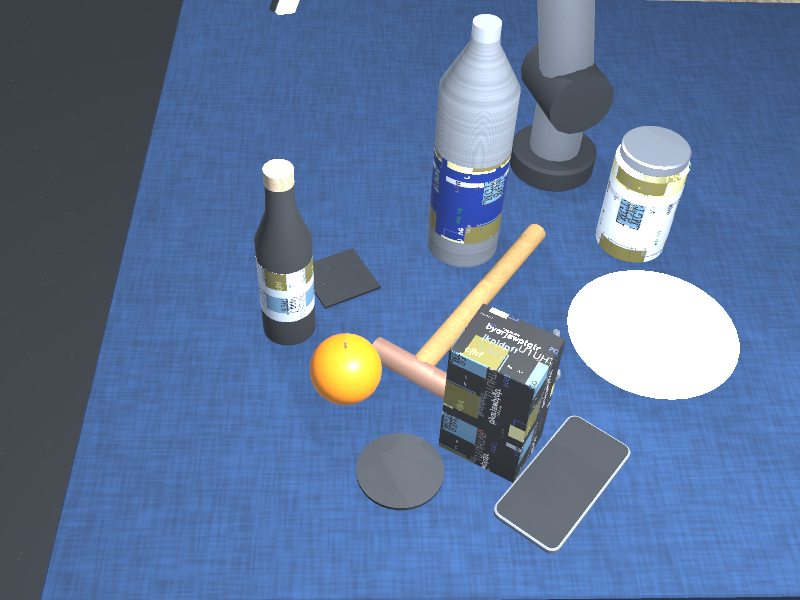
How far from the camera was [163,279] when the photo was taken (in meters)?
1.15

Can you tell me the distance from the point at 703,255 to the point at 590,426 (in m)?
0.33

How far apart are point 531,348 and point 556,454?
155mm

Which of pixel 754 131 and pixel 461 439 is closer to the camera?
pixel 461 439

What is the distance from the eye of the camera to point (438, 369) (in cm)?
103.7

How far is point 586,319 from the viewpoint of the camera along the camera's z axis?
3.640ft

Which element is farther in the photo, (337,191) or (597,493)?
(337,191)

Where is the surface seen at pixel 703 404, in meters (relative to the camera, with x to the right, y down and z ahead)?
(0.331, 0.114, 1.048)

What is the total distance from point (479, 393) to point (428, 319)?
0.23 metres

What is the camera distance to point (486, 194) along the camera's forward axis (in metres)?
1.10

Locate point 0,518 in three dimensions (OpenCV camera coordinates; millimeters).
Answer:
(-675, 369, 1626)

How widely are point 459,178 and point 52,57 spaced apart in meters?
1.85

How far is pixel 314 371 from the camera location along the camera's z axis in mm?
997

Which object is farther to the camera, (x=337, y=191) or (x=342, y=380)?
(x=337, y=191)

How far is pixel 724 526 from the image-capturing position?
94.7 centimetres

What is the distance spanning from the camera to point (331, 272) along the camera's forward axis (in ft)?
3.81

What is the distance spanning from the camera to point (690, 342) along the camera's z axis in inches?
43.45

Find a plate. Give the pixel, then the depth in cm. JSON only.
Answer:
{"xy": [653, 334], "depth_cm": 111.0}
